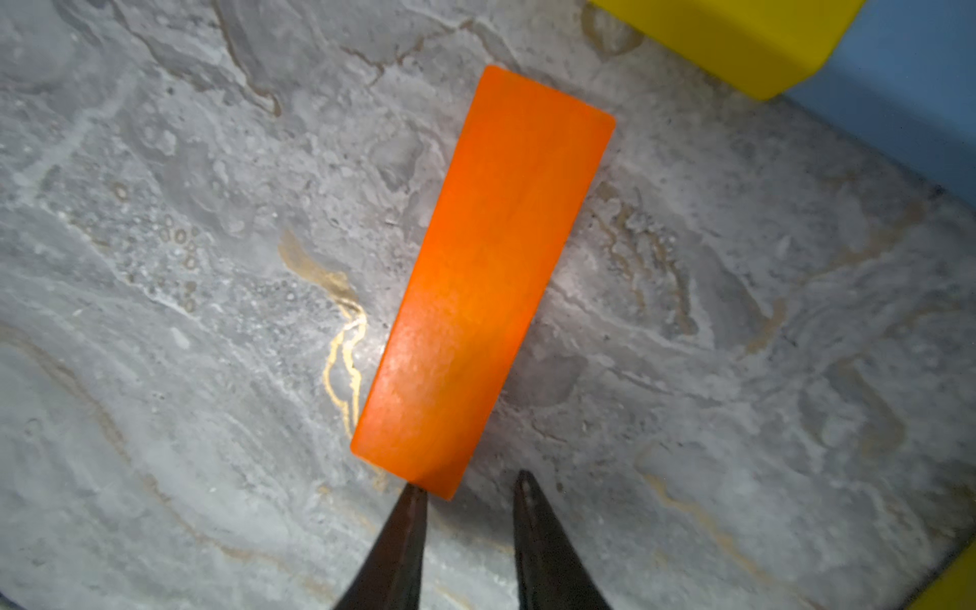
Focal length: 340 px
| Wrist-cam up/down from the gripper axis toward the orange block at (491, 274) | Up. |
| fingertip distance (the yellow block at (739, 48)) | 11 cm. |
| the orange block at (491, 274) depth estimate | 8 cm. |
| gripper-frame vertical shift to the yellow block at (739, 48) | 10 cm up. |
